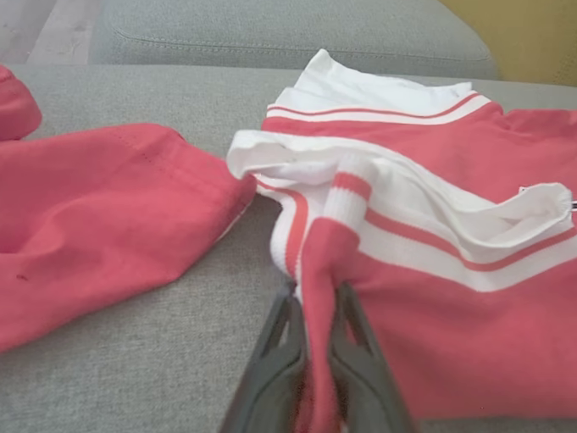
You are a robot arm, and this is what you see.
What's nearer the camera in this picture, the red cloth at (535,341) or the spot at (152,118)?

The red cloth at (535,341) is nearer.

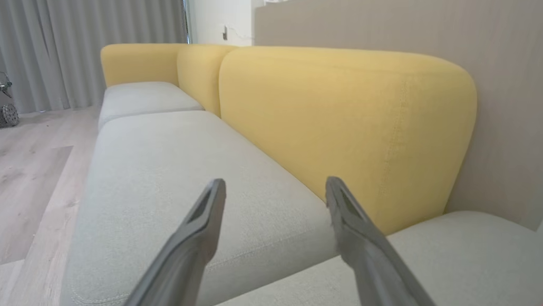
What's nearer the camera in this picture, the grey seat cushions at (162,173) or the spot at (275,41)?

The grey seat cushions at (162,173) is nearer.

